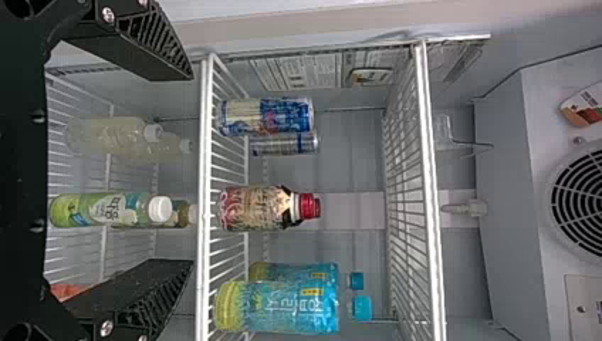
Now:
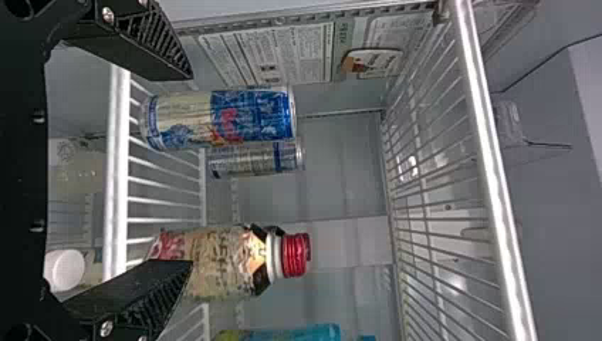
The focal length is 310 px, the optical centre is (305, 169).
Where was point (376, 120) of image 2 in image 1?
[379, 115]
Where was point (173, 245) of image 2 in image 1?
[234, 194]
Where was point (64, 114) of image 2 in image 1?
[146, 104]
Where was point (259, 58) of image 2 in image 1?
[290, 73]
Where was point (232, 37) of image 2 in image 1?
[273, 61]
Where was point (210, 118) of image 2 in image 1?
[259, 117]
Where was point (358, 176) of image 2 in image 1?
[363, 160]
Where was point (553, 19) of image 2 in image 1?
[499, 52]
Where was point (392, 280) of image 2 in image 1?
[384, 242]
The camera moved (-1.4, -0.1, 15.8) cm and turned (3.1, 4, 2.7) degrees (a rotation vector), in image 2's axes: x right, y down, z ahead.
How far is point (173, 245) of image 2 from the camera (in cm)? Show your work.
Same point in image 1: (234, 194)
Lens distortion: small
Corrected for the turn = (234, 194) rotated by (-3.1, -4, -2.7) degrees = (212, 216)
Shift in x = 212 - 173 = 39 px
Pixels from centre = 212 - 305 = -93 px
Depth = (focal length * move right - pixels from centre * move ahead) / shift = (310 * (-1.4) - (-93) * 15.8) / 39 = (-434 - (-1469.4)) / 39 = 1035.4 / 39 = 26.5 cm
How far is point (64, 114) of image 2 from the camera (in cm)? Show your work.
Same point in image 1: (146, 104)
Lens distortion: small
Corrected for the turn = (146, 104) rotated by (-3.1, -4, -2.7) degrees = (117, 127)
Shift in x = 117 - 64 = 53 px
Pixels from centre = 117 - 305 = -188 px
Depth = (focal length * move right - pixels from centre * move ahead) / shift = (310 * (-1.4) - (-188) * 15.8) / 53 = (-434 - (-2970.4)) / 53 = 2536.4 / 53 = 47.9 cm
